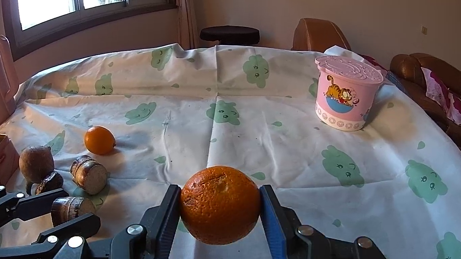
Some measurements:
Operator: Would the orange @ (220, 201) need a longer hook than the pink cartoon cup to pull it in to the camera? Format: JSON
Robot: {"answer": "no"}
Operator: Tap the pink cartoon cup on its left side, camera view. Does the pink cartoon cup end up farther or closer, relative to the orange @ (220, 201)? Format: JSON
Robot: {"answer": "farther"}
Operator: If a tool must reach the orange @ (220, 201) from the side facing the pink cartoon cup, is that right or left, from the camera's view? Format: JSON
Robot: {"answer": "right"}
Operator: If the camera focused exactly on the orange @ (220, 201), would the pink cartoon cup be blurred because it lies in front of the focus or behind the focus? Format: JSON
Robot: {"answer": "behind the focus"}
